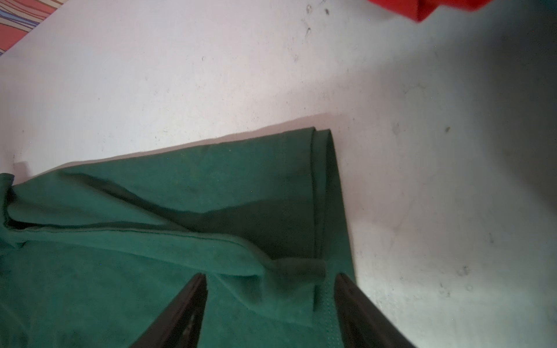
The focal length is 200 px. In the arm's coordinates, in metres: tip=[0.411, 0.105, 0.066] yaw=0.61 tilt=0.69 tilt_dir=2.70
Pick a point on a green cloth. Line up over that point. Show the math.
Green cloth: pixel (111, 231)
Going straight down, the gripper lands at: (291, 258)
Gap right in the picture ≈ -0.173 m
Gap up in the picture ≈ 0.010 m
Picture right, in the arm's axes = (cos(yaw), sin(yaw)) = (cos(0.61), sin(0.61)) = (0.820, 0.573)
Picture up, in the arm's axes = (-sin(yaw), cos(yaw)) = (-0.573, 0.820)
Move = gap right × picture right + gap up × picture up = -0.173 × (0.820, 0.573) + 0.010 × (-0.573, 0.820) = (-0.148, -0.091) m
Goal = tip + move = (0.411, 0.105) + (-0.148, -0.091) = (0.263, 0.014) m
Distance to move = √((-0.148)² + (-0.091)²) = 0.174 m
Lined up before moving (within 0.02 m)? 0.174 ≥ 0.02, so no
